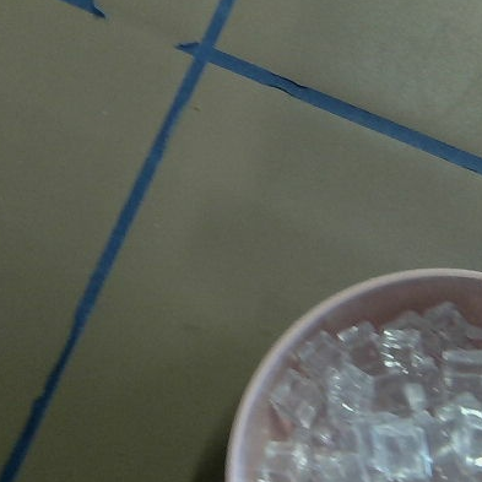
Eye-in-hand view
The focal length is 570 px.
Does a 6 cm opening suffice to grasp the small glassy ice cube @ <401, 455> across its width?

yes

